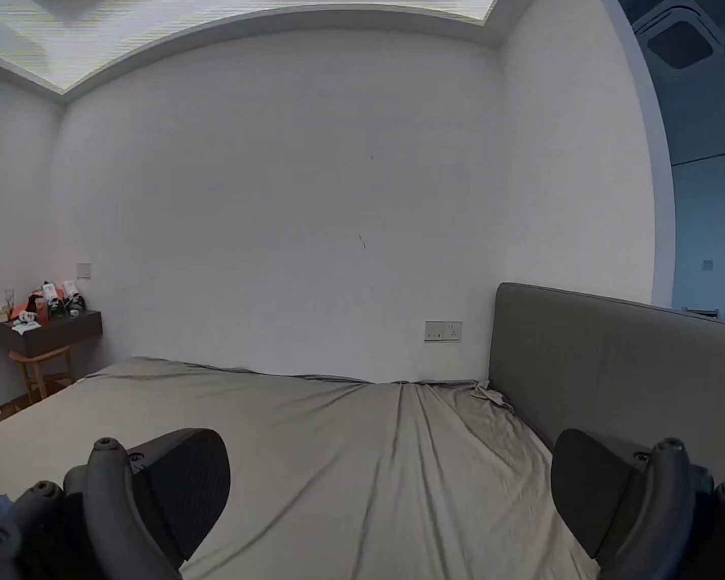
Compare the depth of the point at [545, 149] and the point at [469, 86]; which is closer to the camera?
point at [545, 149]
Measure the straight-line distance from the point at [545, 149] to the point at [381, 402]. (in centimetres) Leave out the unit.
122.0
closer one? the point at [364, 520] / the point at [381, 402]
point at [364, 520]
